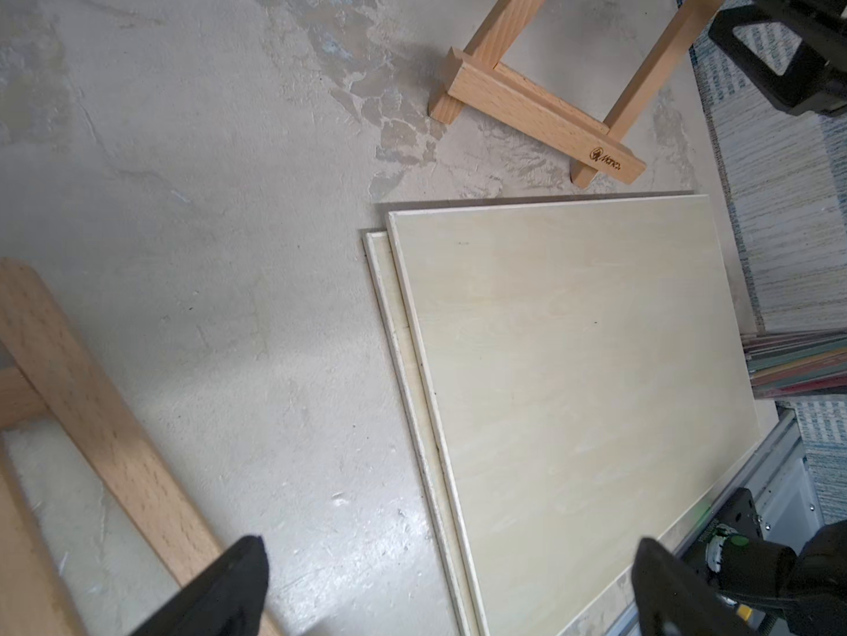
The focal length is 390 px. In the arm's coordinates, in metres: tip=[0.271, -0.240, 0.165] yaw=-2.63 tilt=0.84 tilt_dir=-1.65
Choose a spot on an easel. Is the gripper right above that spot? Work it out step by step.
Easel: at (485, 85)
Going straight down, the gripper lands at: (315, 480)
Offset right in the picture ~ 0.082 m
Offset up in the picture ~ 0.237 m
Picture right, in the arm's axes = (cos(yaw), sin(yaw)) = (cos(-2.63), sin(-2.63)) = (-0.872, -0.490)
Picture up, in the arm's axes = (-sin(yaw), cos(yaw)) = (0.490, -0.872)
Move = offset right * picture right + offset up * picture up = 0.082 * (-0.872, -0.490) + 0.237 * (0.490, -0.872) = (0.045, -0.247) m
New position = tip + move = (0.271, -0.240) + (0.045, -0.247) = (0.316, -0.487) m
Distance to move = sqrt(0.045**2 + (-0.247)**2) = 0.251 m
Lined up (within 0.02 m)? 0.251 >= 0.02, so no
